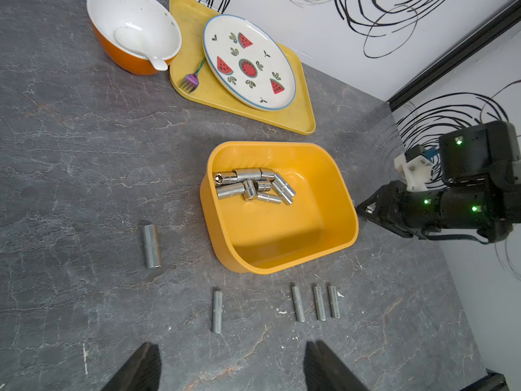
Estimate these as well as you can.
Prompt: Of the two ends of the x-interval covering the long socket at x=294, y=287 and the fork at x=189, y=83, which, right or left, is set by the long socket at x=294, y=287?
Response: Right

Prompt: In the camera image, which way should you not move to go from the fork at x=189, y=83 toward the long socket at x=294, y=287, right or left?
Response: Left

Prompt: In top-left-origin pixel coordinates, would checking whether the y of the short socket at x=230, y=190 exceeds the y of the fork at x=189, y=83 return true?
Response: Yes

